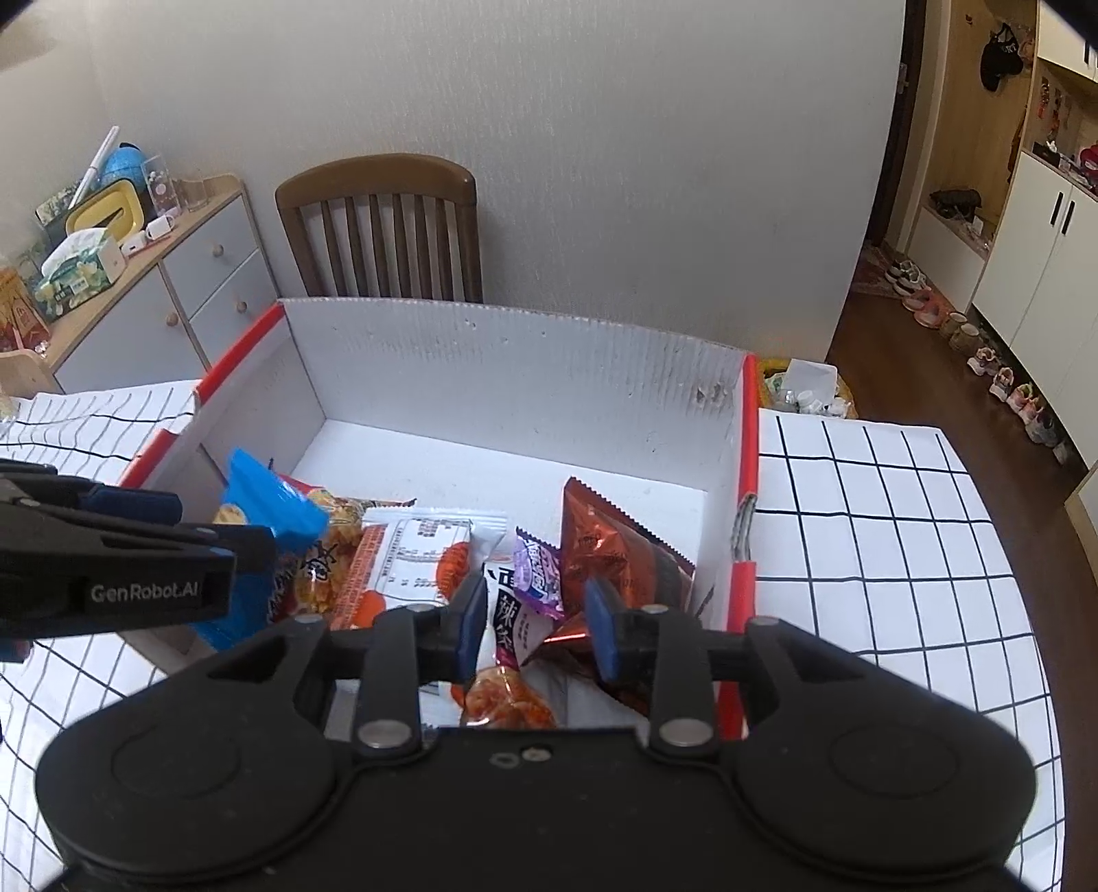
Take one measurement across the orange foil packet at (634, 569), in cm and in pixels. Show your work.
Real span: about 6.4 cm
Opposite edges: (560, 560), (692, 576)
Apparent span = sqrt((692 - 560)^2 + (576 - 560)^2) = 133 px
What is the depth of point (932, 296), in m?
1.777
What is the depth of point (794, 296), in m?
0.975
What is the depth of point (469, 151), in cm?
80.3
